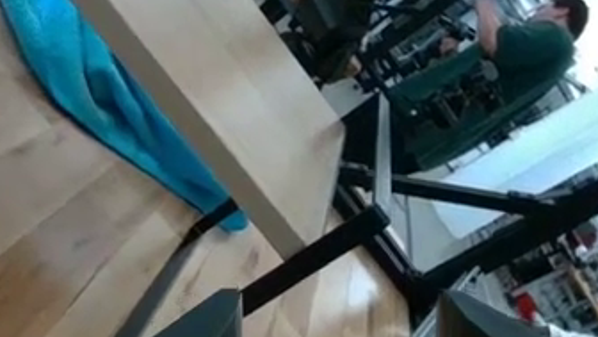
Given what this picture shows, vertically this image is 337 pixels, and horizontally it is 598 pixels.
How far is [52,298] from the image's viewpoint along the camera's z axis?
30.7cm

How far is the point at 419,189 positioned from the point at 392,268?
13.0cm

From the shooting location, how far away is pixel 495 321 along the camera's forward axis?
0.09m

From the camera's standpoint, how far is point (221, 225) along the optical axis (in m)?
0.50

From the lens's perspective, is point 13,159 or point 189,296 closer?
point 13,159

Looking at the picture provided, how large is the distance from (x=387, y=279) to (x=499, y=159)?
3.37m

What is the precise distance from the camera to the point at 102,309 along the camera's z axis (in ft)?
1.09

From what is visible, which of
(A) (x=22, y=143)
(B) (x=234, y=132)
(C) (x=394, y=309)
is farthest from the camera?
(C) (x=394, y=309)

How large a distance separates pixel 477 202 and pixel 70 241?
22.93 inches

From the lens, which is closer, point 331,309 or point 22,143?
point 22,143

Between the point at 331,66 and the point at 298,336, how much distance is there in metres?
0.40

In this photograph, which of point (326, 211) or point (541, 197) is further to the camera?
point (541, 197)

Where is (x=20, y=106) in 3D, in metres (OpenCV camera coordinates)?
(-0.182, -0.040, 0.379)

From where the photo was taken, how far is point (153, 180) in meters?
0.46

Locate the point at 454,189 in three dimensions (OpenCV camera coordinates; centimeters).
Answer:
(21.0, 3.0, 78.0)

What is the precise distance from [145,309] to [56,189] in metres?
0.09

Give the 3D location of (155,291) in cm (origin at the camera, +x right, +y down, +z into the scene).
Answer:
(-9.6, 8.3, 38.2)

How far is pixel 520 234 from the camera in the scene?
31.29 inches

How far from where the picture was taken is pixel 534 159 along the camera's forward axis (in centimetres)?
384.2

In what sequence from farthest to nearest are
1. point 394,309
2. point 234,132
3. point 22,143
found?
1. point 394,309
2. point 22,143
3. point 234,132

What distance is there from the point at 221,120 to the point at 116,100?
249 mm

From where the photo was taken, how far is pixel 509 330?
0.272ft

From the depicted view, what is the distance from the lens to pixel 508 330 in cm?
8.3
